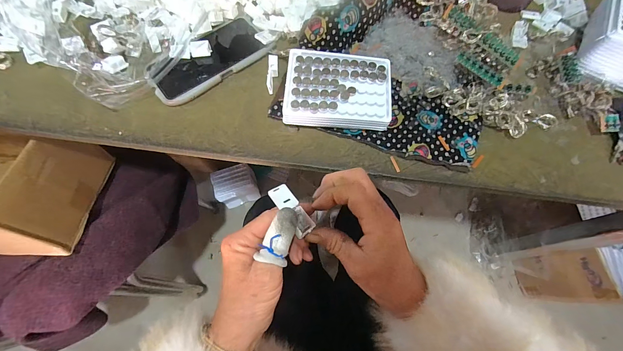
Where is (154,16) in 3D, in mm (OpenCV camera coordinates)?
(-234, -237, 418)

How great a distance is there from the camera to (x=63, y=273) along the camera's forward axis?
1.549 feet

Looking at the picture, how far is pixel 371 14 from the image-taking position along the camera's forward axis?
0.398 m

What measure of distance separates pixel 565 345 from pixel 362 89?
322 mm

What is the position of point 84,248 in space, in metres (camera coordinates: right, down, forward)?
(-0.399, 0.129, 0.492)

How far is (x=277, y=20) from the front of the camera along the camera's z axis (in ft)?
1.335

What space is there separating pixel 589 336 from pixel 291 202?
125.0 cm

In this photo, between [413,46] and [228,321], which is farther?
[413,46]

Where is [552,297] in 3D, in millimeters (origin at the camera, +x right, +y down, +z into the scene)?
(713, 361, 829)

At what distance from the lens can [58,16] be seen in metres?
0.420

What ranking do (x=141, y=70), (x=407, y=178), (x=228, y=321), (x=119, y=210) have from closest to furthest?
(x=228, y=321)
(x=407, y=178)
(x=141, y=70)
(x=119, y=210)

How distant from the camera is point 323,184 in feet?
0.895

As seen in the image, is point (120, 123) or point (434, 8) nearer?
point (120, 123)

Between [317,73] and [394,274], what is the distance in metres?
0.248

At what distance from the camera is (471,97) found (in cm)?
36.2

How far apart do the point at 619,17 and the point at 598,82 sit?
0.259ft

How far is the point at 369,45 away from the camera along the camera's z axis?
16.15 inches

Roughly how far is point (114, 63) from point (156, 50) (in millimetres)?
59

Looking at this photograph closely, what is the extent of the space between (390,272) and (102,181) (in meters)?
0.558

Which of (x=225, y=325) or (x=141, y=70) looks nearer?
(x=225, y=325)

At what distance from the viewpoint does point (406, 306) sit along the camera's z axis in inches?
9.28

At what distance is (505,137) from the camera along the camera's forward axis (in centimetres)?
36.2

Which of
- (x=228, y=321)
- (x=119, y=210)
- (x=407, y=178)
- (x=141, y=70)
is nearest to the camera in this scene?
(x=228, y=321)
